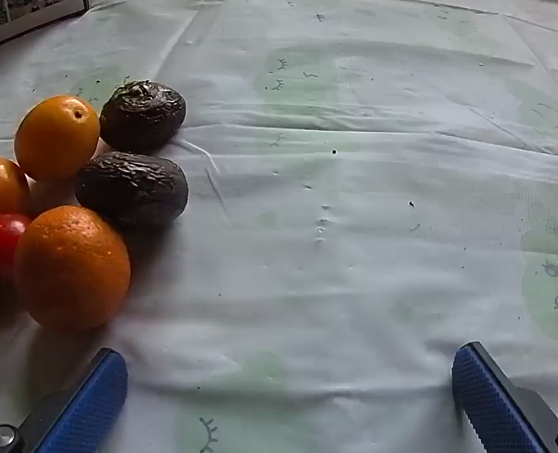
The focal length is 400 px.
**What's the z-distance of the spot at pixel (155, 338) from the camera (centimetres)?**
Maybe 11.8 cm.

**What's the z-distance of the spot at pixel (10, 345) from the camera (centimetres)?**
Maybe 11.6 cm.

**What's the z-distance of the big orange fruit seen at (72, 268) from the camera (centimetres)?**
Maybe 10.1 cm.

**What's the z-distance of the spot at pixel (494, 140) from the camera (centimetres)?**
Maybe 17.1 cm.

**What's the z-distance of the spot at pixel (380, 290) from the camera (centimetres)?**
Maybe 12.4 cm.

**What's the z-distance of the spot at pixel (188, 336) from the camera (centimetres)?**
Maybe 11.8 cm.

